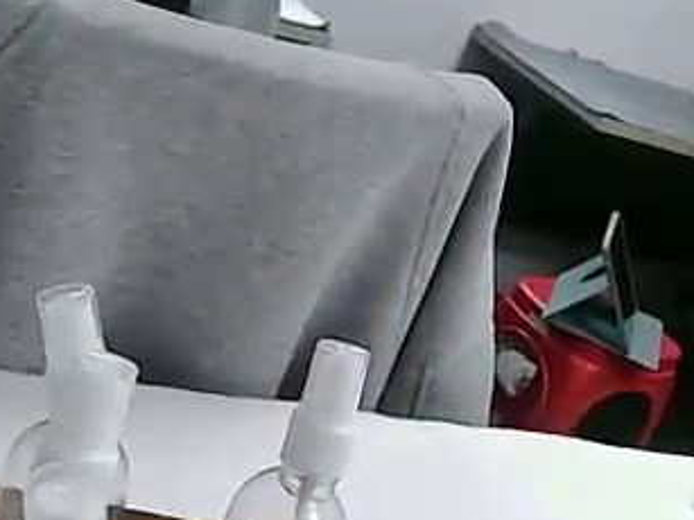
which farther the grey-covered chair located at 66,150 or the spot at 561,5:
the spot at 561,5
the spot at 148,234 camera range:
19.2 in
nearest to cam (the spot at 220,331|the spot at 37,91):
the spot at 37,91
